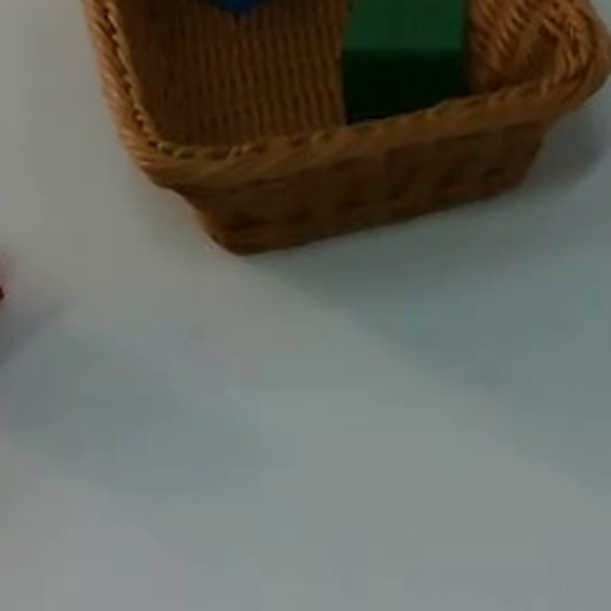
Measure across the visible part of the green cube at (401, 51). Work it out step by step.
Physical size ~ 4.9 cm
Edge pixels: (342, 51), (466, 51)
Apparent size = 466 - 342 = 124 px
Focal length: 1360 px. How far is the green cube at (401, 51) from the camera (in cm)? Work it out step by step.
Distance from the camera = focal length * physical size / apparent size = 1360 * 4.9 / 124 = 53.7 cm
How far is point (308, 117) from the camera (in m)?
0.602
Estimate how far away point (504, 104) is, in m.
0.511
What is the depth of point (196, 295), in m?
0.549
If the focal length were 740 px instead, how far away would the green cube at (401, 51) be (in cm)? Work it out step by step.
Distance from the camera = focal length * physical size / apparent size = 740 * 4.9 / 124 = 29.2 cm
